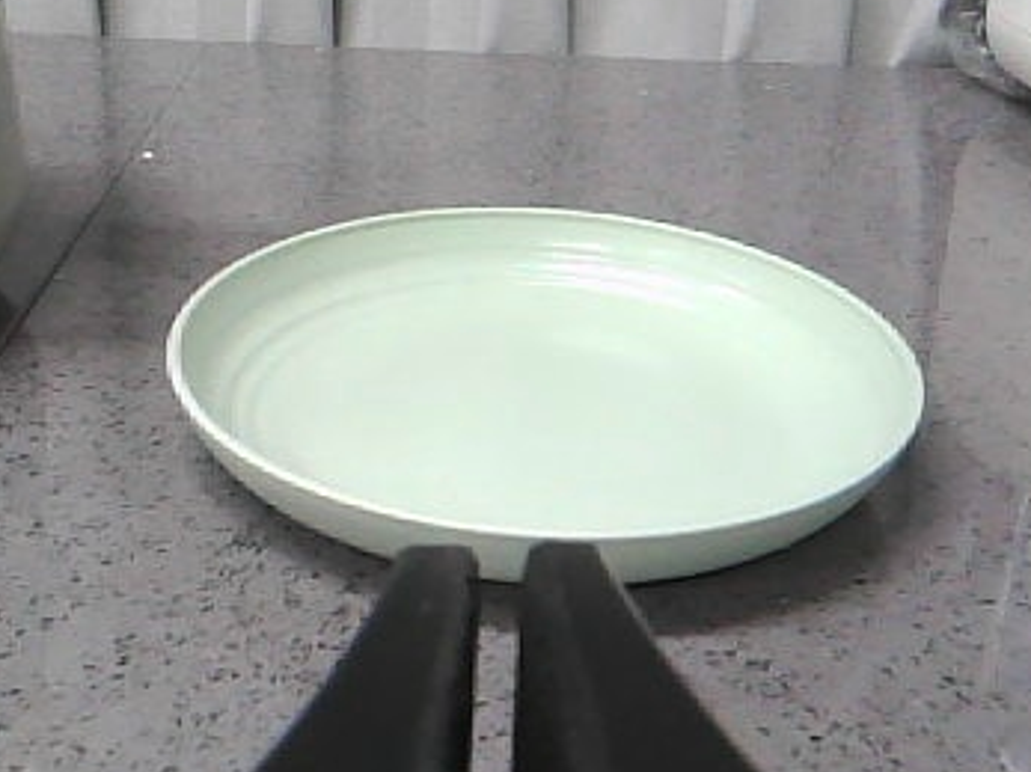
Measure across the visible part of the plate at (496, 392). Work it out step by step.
Physical size ≈ 18.4 cm
Opposite edges: (172, 385), (921, 402)
Apparent size = sqrt((921 - 172)^2 + (402 - 385)^2) = 749 px
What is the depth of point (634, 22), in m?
0.814
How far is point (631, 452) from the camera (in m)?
0.384
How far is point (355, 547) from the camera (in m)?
0.345
